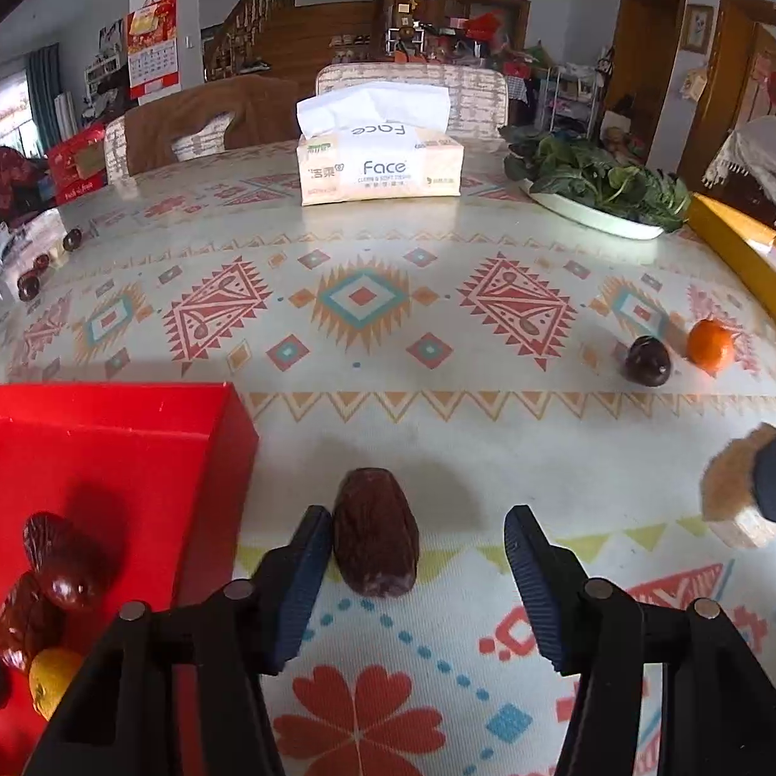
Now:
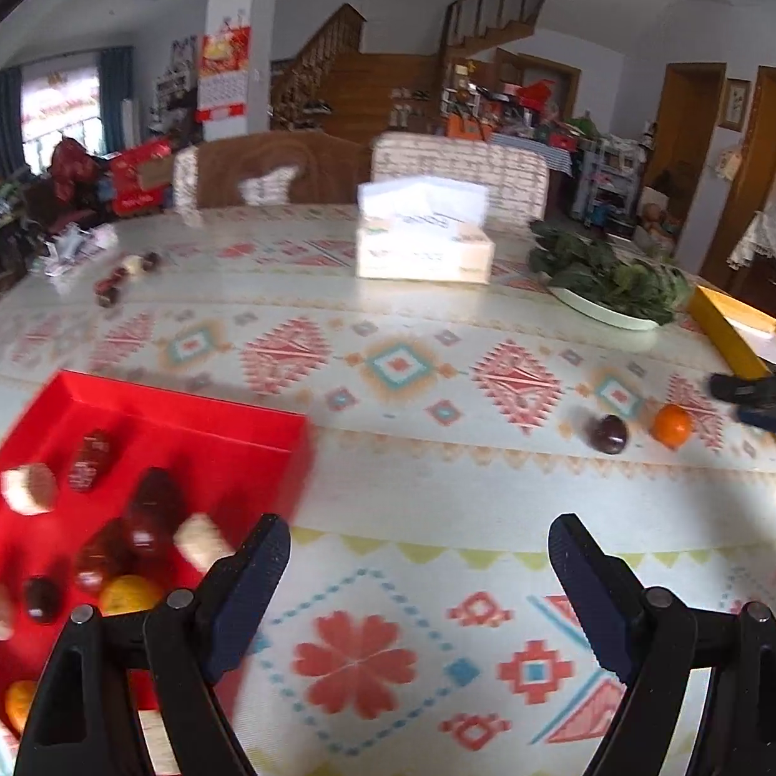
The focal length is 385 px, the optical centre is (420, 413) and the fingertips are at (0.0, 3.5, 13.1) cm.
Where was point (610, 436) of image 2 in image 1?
[651, 361]
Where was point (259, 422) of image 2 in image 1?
[178, 403]
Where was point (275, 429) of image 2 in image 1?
[198, 408]
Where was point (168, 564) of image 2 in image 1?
[95, 618]
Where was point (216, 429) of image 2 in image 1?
[130, 422]
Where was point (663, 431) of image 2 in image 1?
[702, 353]
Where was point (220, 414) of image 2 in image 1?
[134, 400]
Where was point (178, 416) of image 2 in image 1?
[90, 413]
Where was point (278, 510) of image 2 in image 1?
[217, 522]
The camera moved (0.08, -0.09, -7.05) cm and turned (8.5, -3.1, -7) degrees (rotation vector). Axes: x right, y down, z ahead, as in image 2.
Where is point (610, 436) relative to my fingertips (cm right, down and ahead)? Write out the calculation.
Match in image 1: (651, 361)
Lens distortion: too large to triangulate
Depth ≈ 23.4 cm
Right of the camera ≈ 12.6 cm
Down from the camera ≈ 1.5 cm
Offset = (right, down, depth) - fingertips = (12.6, 1.5, 23.4) - (0.0, 3.5, 13.1) = (12.6, -2.0, 10.3) cm
Between the fingers? no
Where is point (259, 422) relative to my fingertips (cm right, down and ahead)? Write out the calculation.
Match in image 1: (178, 403)
Lens distortion: too large to triangulate
Depth ≈ 20.4 cm
Right of the camera ≈ -9.1 cm
Down from the camera ≈ 0.5 cm
Offset = (right, down, depth) - fingertips = (-9.1, 0.5, 20.4) - (0.0, 3.5, 13.1) = (-9.1, -3.0, 7.3) cm
Between the fingers? no
